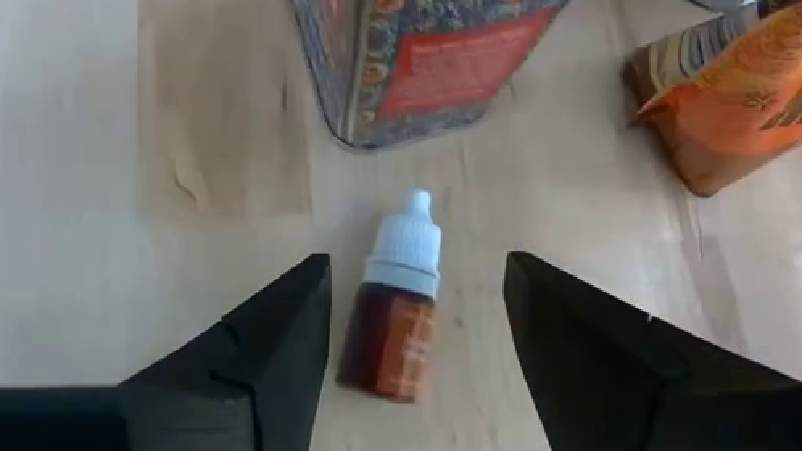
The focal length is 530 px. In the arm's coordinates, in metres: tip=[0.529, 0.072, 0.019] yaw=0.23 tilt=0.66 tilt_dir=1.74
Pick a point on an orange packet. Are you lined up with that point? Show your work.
Orange packet: pixel (786, 66)
Where the gripper would land, going straight down: (427, 286)
Error right in the picture ≈ 0.064 m
Error up in the picture ≈ 0.037 m
Picture right, in the arm's axes = (cos(yaw), sin(yaw)) = (cos(0.23), sin(0.23)) = (0.974, 0.228)
Picture up, in the arm's axes = (-sin(yaw), cos(yaw)) = (-0.228, 0.974)
Move = error right × picture right + error up × picture up = 0.064 × (0.974, 0.228) + 0.037 × (-0.228, 0.974) = (0.054, 0.051) m
New position = tip + move = (0.529, 0.072) + (0.054, 0.051) = (0.583, 0.123) m
Length of the move = √(0.054² + 0.051²) = 0.074 m
Lined up (within 0.02 m)? 0.074 ≥ 0.02, so no
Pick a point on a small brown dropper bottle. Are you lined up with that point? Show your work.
Small brown dropper bottle: pixel (392, 327)
Where the gripper would land, going straight down: (427, 286)
Error right in the picture ≈ -0.007 m
Error up in the picture ≈ -0.009 m
Picture right, in the arm's axes = (cos(yaw), sin(yaw)) = (cos(0.23), sin(0.23)) = (0.974, 0.228)
Picture up, in the arm's axes = (-sin(yaw), cos(yaw)) = (-0.228, 0.974)
Move = error right × picture right + error up × picture up = -0.007 × (0.974, 0.228) + (-0.009) × (-0.228, 0.974) = (-0.005, -0.010) m
New position = tip + move = (0.529, 0.072) + (-0.005, -0.010) = (0.524, 0.062) m
Length of the move = √((-0.005)² + (-0.010)²) = 0.011 m
Lined up (within 0.02 m)? 0.011 < 0.02, so yes
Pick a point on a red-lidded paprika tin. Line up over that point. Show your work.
Red-lidded paprika tin: pixel (434, 16)
Where the gripper would land, going straight down: (427, 286)
Error right in the picture ≈ -0.004 m
Error up in the picture ≈ 0.037 m
Picture right, in the arm's axes = (cos(yaw), sin(yaw)) = (cos(0.23), sin(0.23)) = (0.974, 0.228)
Picture up, in the arm's axes = (-sin(yaw), cos(yaw)) = (-0.228, 0.974)
Move = error right × picture right + error up × picture up = -0.004 × (0.974, 0.228) + 0.037 × (-0.228, 0.974) = (-0.012, 0.035) m
New position = tip + move = (0.529, 0.072) + (-0.012, 0.035) = (0.517, 0.107) m
Length of the move = √((-0.012)² + 0.035²) = 0.037 m
Already lined up (within 0.02 m)? 0.037 ≥ 0.02, so no
